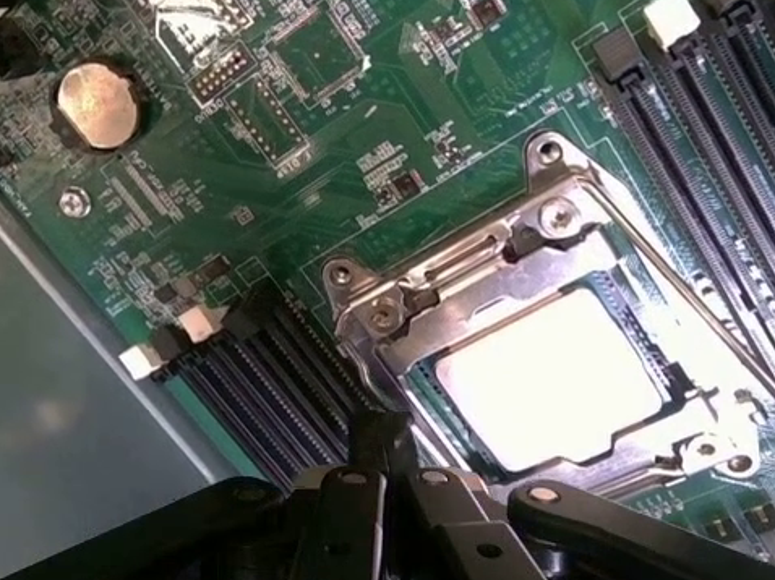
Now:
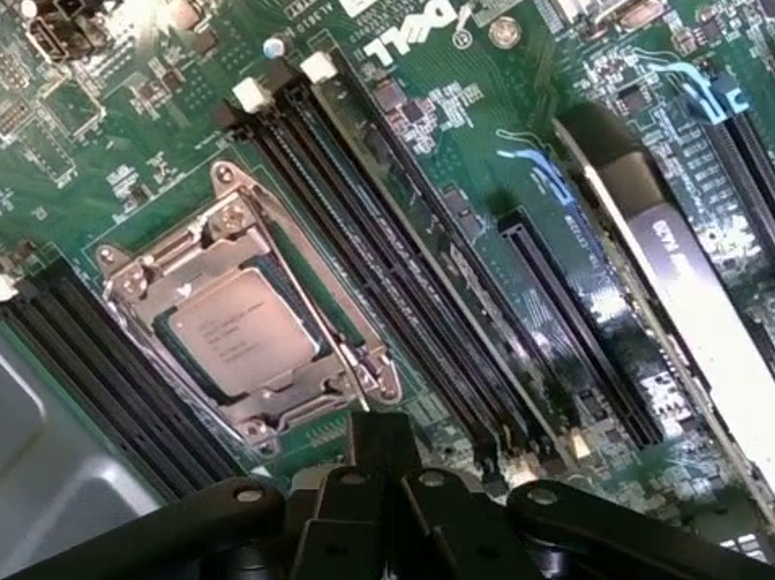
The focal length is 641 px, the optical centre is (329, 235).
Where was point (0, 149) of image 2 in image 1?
[195, 123]
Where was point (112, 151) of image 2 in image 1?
[372, 121]
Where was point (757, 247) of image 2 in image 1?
out of view
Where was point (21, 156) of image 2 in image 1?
[226, 132]
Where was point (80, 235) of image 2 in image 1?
[301, 247]
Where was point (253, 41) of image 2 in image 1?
out of view
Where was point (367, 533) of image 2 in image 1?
on the gripper
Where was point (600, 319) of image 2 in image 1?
out of view
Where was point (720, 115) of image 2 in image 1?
out of view
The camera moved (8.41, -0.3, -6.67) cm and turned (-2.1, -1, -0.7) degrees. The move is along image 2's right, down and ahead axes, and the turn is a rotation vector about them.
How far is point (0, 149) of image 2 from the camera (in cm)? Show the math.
In image 1: (195, 123)
Lens distortion: small
Corrected for the turn = (195, 123) rotated by (2.1, 1, 0.7) degrees = (207, 97)
Parallax in x = 207 - 0 = 207 px
Pixels from centre = 207 - 329 = -122 px
Depth = (focal length × move right - pixels from centre × move ahead) / parallax = (641 × 8.41 - (-122) × (-6.67)) / 207 = (5390.81 - 813.74) / 207 = 4577.07 / 207 = 22.1 cm
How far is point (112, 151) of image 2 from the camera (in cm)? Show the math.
In image 1: (372, 121)
Lens distortion: small
Corrected for the turn = (372, 121) rotated by (2.1, 1, 0.7) degrees = (385, 97)
Parallax in x = 385 - 112 = 273 px
Pixels from centre = 385 - 329 = 56 px
Depth = (focal length × move right - pixels from centre × move ahead) / parallax = (641 × 8.41 - 56 × (-6.67)) / 273 = (5390.81 - (-373.52)) / 273 = 5764.33 / 273 = 21.1 cm
